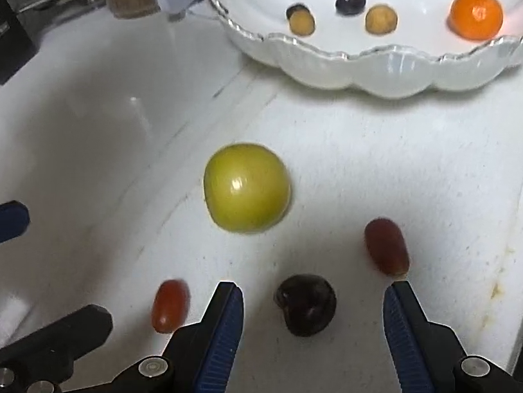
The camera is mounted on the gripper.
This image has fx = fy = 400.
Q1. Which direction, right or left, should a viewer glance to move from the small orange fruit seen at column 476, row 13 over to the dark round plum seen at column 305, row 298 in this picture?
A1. Left

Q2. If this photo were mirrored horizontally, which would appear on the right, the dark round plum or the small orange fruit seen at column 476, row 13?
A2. The dark round plum

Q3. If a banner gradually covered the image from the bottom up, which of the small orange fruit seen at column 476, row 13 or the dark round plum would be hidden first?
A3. The dark round plum

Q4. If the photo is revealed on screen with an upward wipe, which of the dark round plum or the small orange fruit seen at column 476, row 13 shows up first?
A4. The dark round plum

